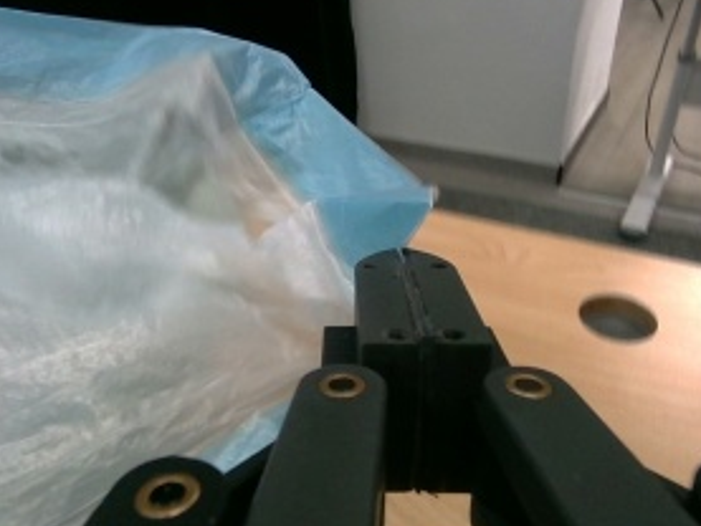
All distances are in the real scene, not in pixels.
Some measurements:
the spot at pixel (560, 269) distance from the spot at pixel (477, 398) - 37 cm.
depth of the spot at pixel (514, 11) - 156 cm.
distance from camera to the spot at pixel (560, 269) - 42 cm.
